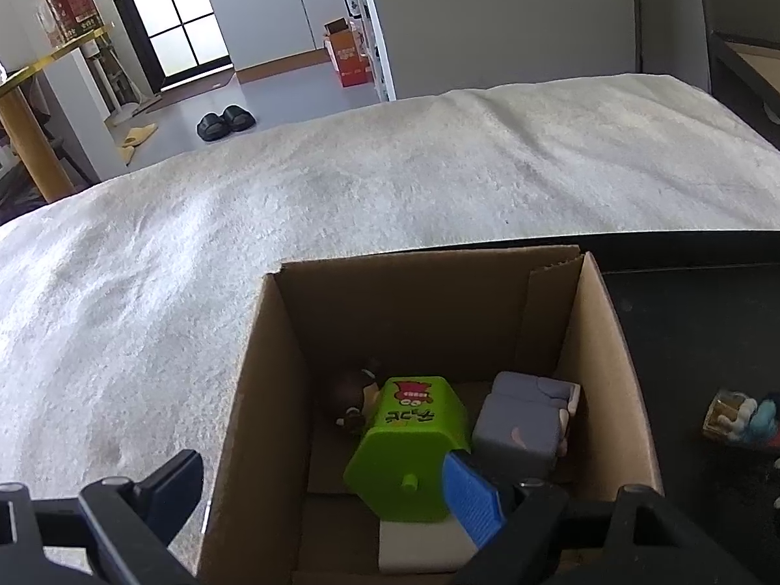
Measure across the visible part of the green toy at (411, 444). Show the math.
Physical size ≈ 6.8 cm
Endpoints: (388, 521), (432, 376)
Size in pixels = √((432 − 388)² + (521 − 376)²) = 152 px
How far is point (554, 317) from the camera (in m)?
0.22
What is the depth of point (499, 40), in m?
1.25
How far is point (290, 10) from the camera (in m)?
2.16
